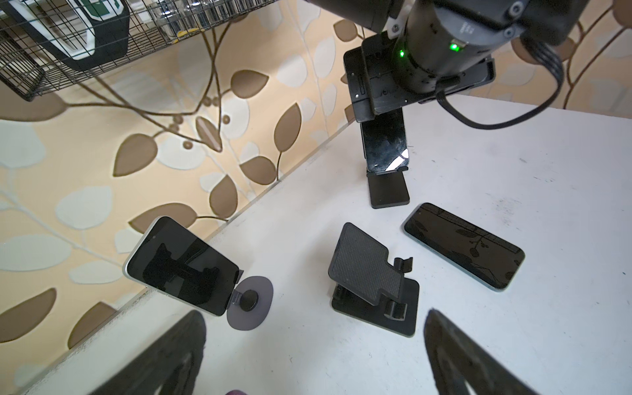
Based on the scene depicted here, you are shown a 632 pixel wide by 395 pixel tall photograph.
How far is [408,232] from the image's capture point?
364 mm

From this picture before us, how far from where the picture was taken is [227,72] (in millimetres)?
425

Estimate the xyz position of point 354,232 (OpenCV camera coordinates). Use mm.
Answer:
(47, 40, 266)

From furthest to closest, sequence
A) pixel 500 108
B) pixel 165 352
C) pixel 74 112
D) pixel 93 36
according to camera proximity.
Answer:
pixel 500 108, pixel 74 112, pixel 93 36, pixel 165 352

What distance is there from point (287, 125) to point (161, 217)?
0.366 m

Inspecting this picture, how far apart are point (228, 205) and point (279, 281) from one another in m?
0.244

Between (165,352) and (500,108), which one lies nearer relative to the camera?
(165,352)

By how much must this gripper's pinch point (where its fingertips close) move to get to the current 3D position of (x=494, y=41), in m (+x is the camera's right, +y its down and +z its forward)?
(0.089, -0.122, 0.014)

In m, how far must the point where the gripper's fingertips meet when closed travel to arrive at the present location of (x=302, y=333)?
0.265

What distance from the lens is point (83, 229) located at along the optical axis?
0.382m

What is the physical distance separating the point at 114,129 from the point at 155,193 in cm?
12.0

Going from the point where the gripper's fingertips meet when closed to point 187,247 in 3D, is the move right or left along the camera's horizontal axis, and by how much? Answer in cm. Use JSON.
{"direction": "left", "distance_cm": 16.3}

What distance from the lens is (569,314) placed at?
0.252m

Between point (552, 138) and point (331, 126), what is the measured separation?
466 mm

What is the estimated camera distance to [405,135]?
379 mm

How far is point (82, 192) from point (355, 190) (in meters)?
0.481

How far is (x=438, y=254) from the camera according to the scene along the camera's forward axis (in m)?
0.337

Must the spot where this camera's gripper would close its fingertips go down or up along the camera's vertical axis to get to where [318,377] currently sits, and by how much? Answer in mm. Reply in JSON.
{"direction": "down", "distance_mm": 166}

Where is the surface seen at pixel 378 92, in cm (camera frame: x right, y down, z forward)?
(6.2, -9.5, 21.5)

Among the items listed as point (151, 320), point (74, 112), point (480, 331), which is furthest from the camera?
point (151, 320)

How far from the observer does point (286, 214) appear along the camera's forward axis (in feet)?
1.586

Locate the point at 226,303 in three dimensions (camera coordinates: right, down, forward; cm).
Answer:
(-13.1, 14.8, 32.5)

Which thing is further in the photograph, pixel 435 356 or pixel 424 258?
pixel 424 258

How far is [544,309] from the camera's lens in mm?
261

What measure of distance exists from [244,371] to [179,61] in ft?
1.540

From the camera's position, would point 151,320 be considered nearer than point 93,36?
No

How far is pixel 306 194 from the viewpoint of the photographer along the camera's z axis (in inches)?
19.91
